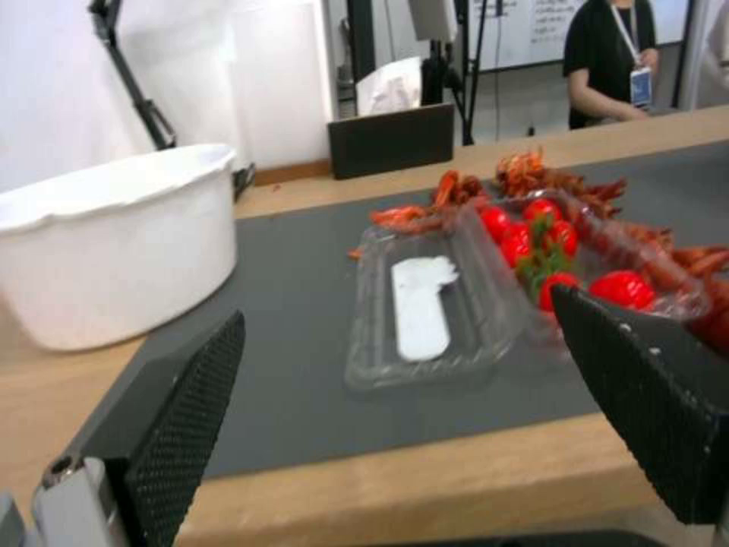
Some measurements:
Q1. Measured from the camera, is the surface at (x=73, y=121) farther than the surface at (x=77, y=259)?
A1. Yes

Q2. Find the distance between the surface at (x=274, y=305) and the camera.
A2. 324 millimeters

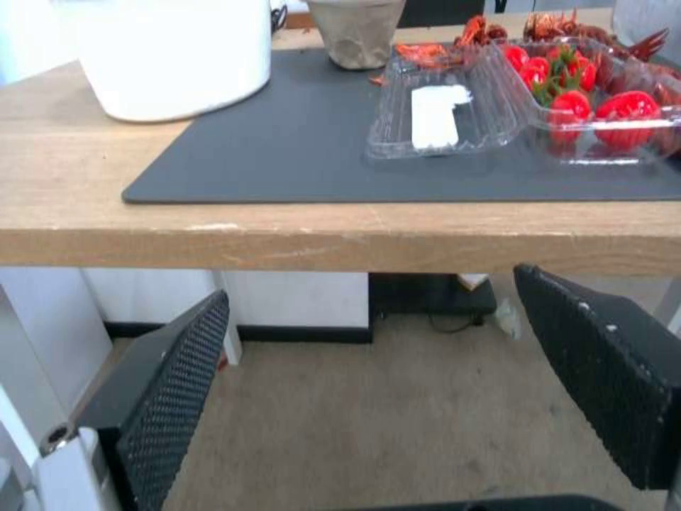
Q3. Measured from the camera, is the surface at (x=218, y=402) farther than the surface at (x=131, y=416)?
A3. Yes

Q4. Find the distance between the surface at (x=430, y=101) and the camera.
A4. 318 millimeters

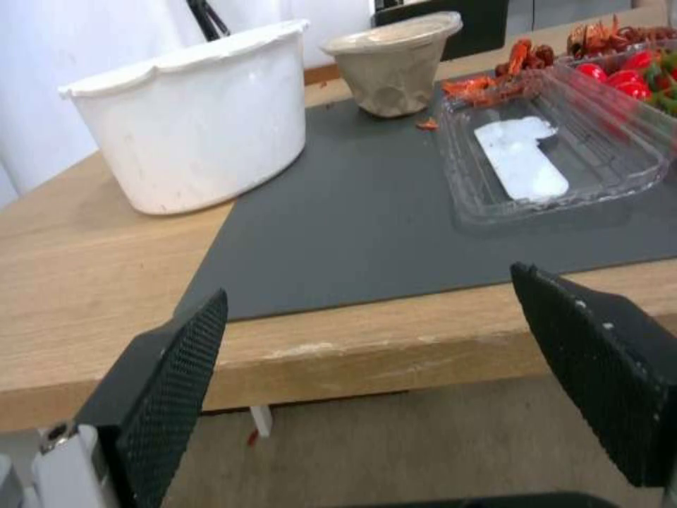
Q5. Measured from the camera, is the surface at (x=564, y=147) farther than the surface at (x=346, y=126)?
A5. No

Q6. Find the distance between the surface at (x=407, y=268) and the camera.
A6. 187 millimeters

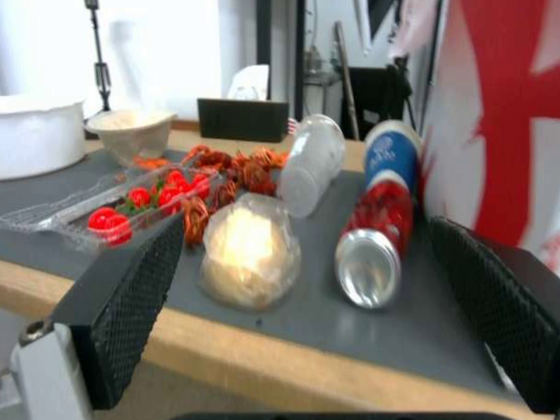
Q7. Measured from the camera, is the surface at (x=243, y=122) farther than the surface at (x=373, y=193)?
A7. Yes

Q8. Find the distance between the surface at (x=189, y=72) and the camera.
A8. 846 millimeters

